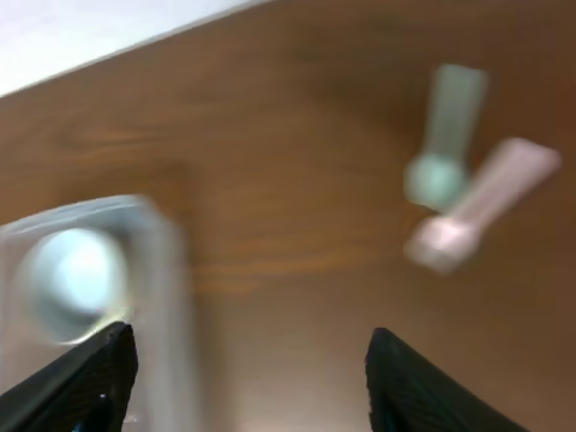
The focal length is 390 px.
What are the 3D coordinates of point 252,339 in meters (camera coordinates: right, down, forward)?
(-0.038, 0.129, 0.408)

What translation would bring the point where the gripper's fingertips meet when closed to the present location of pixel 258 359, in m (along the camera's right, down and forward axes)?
(-0.021, 0.114, 0.308)

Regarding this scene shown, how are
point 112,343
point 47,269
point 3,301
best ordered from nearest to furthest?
point 112,343 < point 3,301 < point 47,269

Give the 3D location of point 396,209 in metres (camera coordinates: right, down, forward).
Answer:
(0.109, -0.007, 0.410)

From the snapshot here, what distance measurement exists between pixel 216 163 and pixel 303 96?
0.127 m

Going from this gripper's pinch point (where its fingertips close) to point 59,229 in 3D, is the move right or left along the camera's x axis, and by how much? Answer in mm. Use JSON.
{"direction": "left", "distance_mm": 229}

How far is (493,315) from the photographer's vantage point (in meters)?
0.377

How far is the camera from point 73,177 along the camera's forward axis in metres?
0.484

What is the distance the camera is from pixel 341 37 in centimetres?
45.9

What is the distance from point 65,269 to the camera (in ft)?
1.397

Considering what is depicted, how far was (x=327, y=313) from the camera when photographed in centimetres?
40.1

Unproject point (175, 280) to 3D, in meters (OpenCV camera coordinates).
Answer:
(-0.128, 0.073, 0.433)

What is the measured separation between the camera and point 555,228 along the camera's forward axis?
1.259ft

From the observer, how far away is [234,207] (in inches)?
17.32

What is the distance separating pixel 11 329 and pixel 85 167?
8.44 inches

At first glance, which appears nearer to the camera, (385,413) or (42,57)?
(385,413)

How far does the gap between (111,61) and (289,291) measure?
393mm

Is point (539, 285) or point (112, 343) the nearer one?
point (112, 343)

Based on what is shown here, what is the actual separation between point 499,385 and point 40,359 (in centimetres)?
45.8

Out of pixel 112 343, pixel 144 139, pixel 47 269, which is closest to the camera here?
pixel 112 343

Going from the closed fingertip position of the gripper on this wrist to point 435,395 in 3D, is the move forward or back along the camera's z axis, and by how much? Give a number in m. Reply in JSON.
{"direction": "back", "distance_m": 0.028}

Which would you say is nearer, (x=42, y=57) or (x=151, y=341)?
(x=151, y=341)

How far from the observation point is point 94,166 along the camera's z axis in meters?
0.482

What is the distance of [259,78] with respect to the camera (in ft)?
1.530

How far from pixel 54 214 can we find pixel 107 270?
9.5cm

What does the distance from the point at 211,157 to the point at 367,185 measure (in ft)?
0.594

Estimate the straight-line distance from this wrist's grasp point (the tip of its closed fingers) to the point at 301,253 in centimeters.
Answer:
32.4
